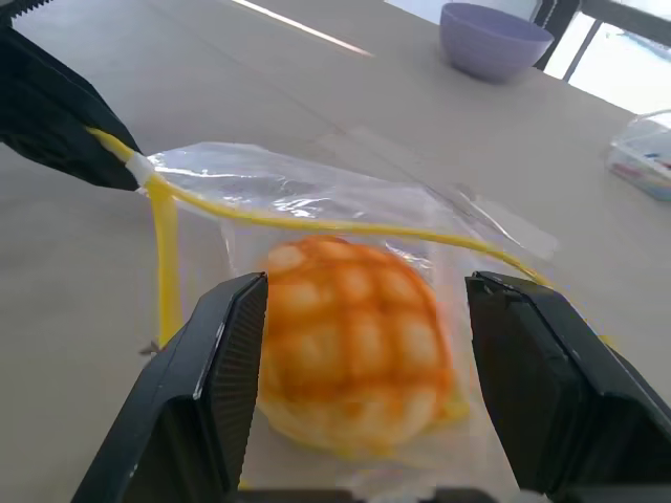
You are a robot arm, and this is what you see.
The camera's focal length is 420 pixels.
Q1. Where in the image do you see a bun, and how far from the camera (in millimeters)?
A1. (x=352, y=342), 129 mm

